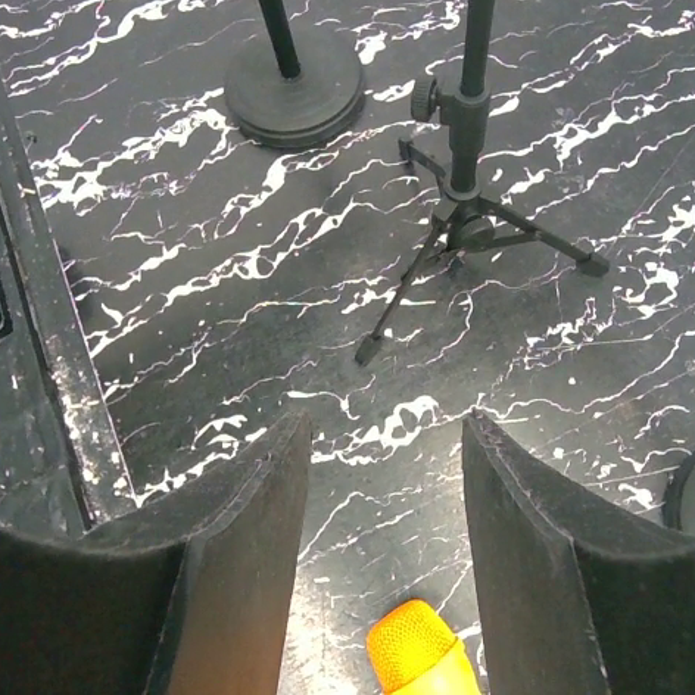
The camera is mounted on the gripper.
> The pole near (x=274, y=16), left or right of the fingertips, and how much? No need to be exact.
left by 8 cm
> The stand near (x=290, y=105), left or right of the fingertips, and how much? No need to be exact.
left by 8 cm
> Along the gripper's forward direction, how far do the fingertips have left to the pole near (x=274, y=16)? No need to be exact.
35 cm
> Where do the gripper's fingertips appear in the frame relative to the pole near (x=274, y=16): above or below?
below
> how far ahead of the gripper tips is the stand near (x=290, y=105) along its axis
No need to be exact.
35 cm
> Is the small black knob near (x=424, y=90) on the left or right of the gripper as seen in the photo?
right
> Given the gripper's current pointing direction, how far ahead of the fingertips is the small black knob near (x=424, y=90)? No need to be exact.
18 cm
